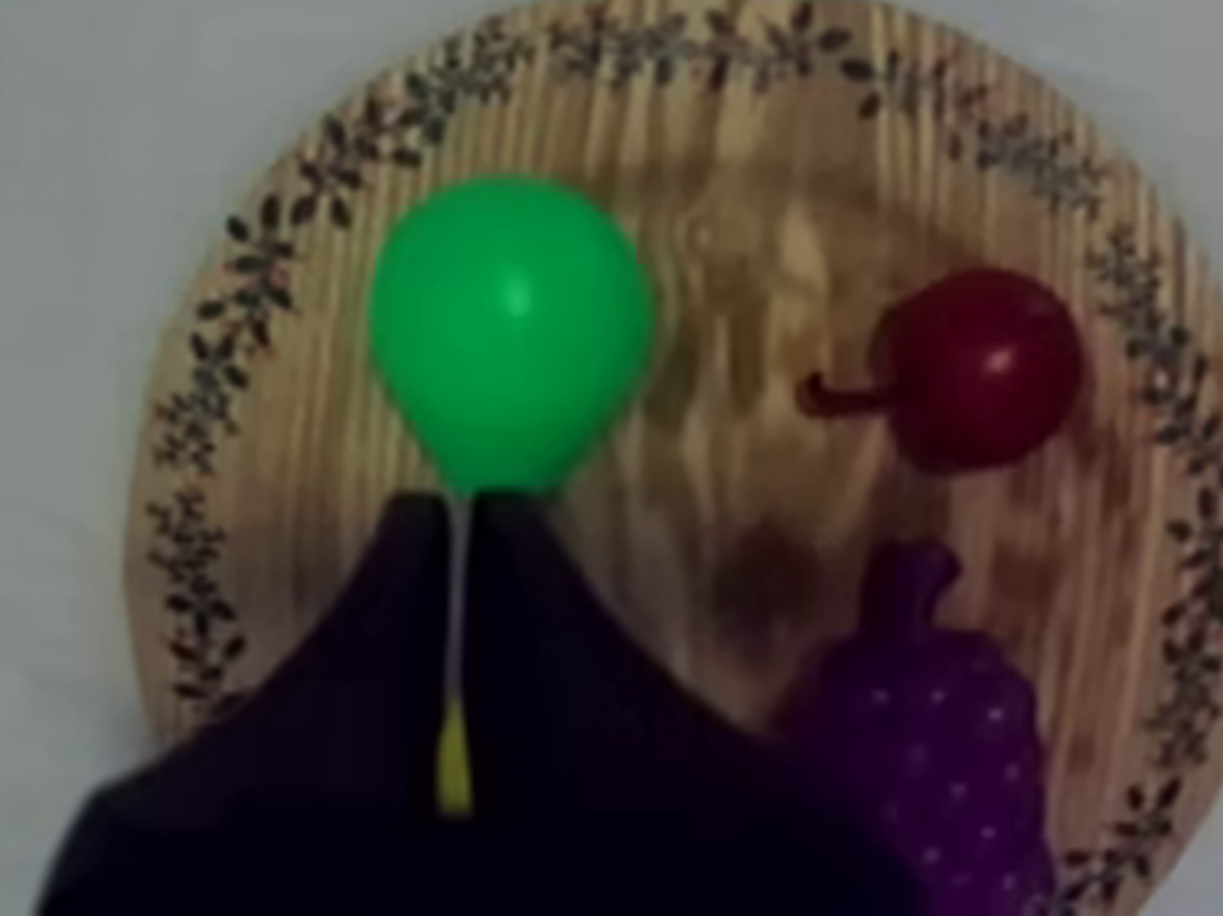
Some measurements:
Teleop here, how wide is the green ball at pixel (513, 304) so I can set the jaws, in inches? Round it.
My estimate is 3 in.
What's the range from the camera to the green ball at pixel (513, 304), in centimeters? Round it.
About 29 cm from the camera.
